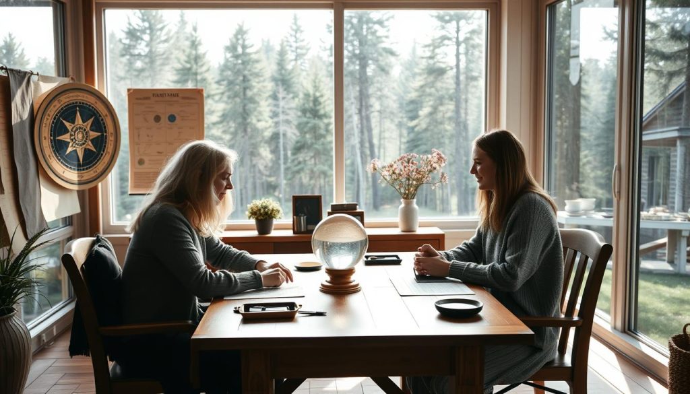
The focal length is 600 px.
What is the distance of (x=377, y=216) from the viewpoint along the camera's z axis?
15.0 feet

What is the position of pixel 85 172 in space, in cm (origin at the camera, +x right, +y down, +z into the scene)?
(-166, -16, 385)

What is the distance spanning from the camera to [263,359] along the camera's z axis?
1.63m

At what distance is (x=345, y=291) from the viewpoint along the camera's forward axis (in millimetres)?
2078

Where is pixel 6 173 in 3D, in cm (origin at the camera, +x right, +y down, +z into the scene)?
(-175, -12, 311)

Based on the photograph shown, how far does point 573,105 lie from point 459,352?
9.07 feet

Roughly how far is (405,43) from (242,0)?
4.07 feet

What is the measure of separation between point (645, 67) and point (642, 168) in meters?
0.54

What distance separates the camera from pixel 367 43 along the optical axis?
4.50m

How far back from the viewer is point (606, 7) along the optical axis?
3.53 meters

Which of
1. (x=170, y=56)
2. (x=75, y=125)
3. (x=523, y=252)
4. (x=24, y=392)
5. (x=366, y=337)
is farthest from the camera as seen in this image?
(x=170, y=56)

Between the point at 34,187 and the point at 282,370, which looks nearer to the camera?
the point at 282,370

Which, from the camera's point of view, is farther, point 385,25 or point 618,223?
point 385,25

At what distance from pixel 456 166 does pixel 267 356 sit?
10.7 ft

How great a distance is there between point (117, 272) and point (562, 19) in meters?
3.30

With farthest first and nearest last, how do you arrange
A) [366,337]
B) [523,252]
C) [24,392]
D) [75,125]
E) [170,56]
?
[170,56], [75,125], [24,392], [523,252], [366,337]

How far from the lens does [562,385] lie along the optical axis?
3014mm

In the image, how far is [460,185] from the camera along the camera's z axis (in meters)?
4.64

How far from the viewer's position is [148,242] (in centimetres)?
208

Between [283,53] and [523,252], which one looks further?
[283,53]

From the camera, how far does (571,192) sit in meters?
3.97

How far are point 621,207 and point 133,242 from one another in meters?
2.59

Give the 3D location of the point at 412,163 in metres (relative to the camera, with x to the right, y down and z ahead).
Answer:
(0.46, -0.23, 4.10)
